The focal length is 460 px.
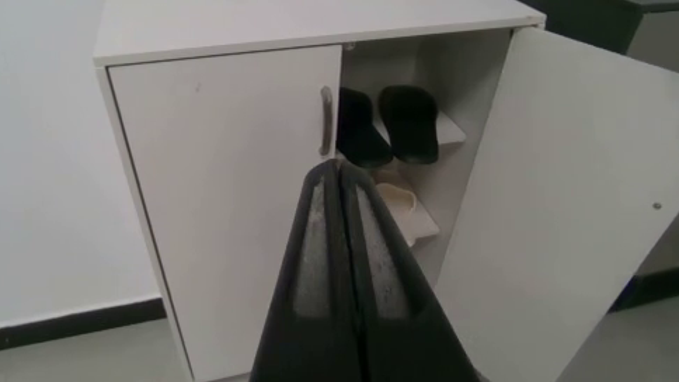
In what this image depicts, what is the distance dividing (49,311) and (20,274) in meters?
0.130

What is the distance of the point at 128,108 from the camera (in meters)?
0.482

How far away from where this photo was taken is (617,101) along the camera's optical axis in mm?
616

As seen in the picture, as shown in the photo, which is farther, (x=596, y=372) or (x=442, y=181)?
(x=596, y=372)

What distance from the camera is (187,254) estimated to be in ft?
2.112

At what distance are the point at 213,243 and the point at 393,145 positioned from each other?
1.044ft

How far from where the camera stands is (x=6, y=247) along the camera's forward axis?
87.7 centimetres

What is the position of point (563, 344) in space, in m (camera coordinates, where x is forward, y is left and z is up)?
(0.842, -0.390, -0.270)

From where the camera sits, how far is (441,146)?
31.11 inches

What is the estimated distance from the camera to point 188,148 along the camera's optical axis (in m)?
0.539

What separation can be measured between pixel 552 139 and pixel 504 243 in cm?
21.9

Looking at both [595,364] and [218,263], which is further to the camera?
[595,364]

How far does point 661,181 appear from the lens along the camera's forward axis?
0.626 metres

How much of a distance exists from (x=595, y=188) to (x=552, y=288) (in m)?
0.206

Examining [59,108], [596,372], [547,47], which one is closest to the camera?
[547,47]

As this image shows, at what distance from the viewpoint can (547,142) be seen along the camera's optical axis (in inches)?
27.22

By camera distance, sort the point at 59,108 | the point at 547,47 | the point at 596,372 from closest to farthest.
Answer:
1. the point at 547,47
2. the point at 59,108
3. the point at 596,372

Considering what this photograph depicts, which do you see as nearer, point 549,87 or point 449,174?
point 549,87

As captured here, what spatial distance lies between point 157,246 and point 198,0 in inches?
12.91

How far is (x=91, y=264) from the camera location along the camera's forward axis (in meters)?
0.971

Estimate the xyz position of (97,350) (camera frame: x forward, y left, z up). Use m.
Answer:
(1.055, 0.579, -0.381)

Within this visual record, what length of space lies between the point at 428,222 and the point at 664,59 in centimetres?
45.5

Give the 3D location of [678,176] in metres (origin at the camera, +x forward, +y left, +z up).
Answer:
(0.610, -0.418, 0.018)
